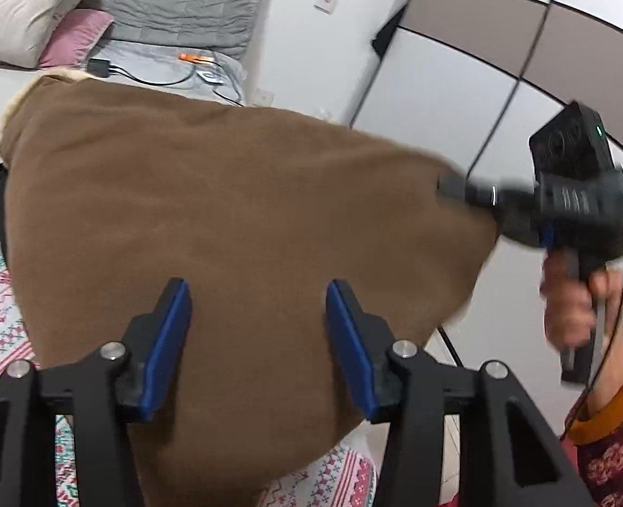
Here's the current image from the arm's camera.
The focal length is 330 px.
the surface at <373, 263> camera range: 173 mm.
farther of the surface at <232, 7> and the surface at <296, 197>: The surface at <232, 7>.
the surface at <138, 155> distance from viewpoint: 170 mm.
the surface at <203, 392> depth: 108 mm.
the surface at <48, 23> z distance from camera: 453 mm.
the surface at <412, 203> camera range: 193 mm.
3D distance between the surface at <232, 7> and the surface at <138, 155>: 1107 mm.
